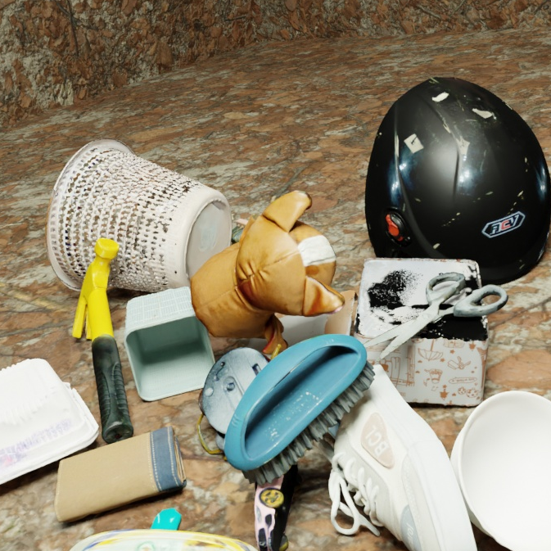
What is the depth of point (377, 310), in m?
0.75
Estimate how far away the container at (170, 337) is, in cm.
86.4
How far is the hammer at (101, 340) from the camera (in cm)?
87.4
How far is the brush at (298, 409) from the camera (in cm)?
59.7
